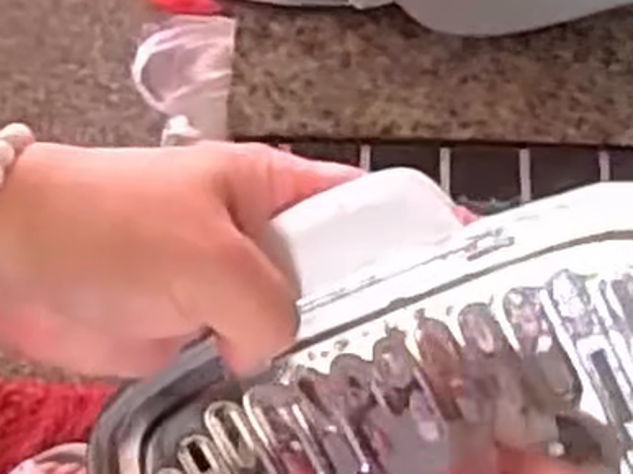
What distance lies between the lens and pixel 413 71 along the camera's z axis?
594 millimetres

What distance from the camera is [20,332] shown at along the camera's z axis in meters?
0.33

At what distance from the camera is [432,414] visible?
0.36 m

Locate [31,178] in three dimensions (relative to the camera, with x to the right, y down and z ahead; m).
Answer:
(-0.077, -0.016, 0.311)

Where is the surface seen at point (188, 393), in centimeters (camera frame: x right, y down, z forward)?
(-4.0, 4.9, 36.4)

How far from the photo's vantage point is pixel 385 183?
324mm

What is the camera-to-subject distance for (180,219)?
306 mm

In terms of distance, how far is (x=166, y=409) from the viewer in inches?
14.46

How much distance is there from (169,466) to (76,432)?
91.1 cm

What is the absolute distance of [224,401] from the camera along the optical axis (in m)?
0.36

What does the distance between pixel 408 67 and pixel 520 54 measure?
2.40 inches

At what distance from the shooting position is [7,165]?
12.23 inches

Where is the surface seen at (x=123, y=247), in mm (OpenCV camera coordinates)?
(-51, 3, 303)

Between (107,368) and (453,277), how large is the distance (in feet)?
0.35

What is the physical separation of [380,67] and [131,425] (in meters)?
0.29

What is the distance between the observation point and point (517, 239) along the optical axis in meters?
0.33
